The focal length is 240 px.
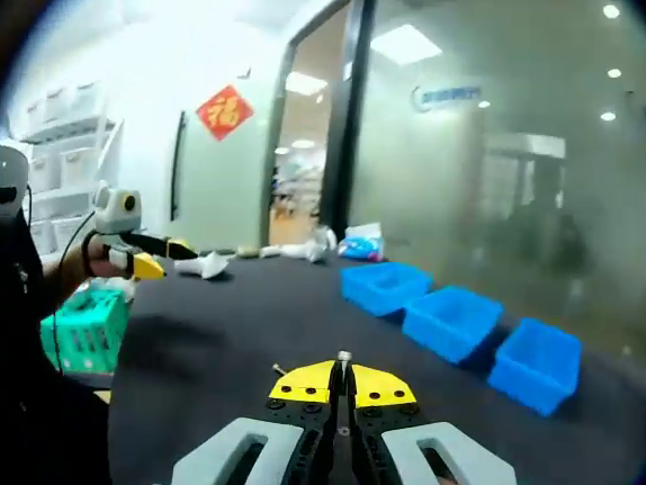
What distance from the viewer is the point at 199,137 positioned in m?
1.43

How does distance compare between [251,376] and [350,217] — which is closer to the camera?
[251,376]

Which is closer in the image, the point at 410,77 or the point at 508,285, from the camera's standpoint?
the point at 508,285

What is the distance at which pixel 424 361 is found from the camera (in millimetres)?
271

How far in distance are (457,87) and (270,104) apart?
1474 mm

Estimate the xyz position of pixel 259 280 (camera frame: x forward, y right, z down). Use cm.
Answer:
(50.7, -14.0, 8.3)

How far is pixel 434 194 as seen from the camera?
59.7 centimetres

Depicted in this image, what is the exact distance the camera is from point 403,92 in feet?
2.14

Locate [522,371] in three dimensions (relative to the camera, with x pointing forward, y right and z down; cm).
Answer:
(16.6, 22.1, 14.5)

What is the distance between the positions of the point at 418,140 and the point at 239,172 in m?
1.35

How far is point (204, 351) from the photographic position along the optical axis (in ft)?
0.85

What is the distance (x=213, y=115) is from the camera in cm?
142.0

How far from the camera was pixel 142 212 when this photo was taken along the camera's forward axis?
1357mm

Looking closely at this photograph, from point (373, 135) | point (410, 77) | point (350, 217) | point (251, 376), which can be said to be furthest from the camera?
point (350, 217)

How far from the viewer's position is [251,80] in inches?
57.05

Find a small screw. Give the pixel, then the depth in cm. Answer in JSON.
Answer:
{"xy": [343, 358], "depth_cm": 11.7}

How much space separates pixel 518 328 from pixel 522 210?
0.28 m
